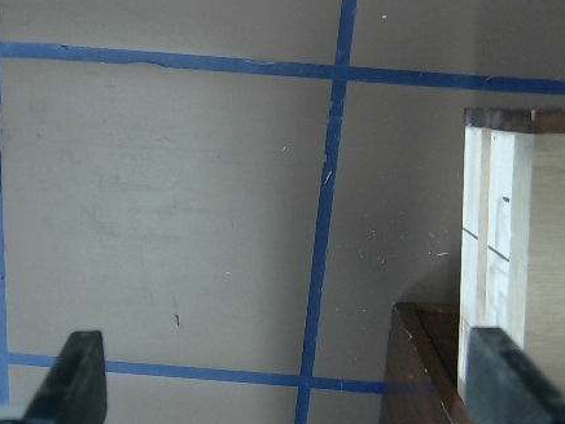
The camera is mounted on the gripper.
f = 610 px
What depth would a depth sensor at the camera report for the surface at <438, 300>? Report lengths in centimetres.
45.9
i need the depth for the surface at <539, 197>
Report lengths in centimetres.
31.6
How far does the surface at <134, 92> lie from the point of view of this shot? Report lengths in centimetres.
40.9
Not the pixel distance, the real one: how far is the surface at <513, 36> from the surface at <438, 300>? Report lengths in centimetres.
19.2
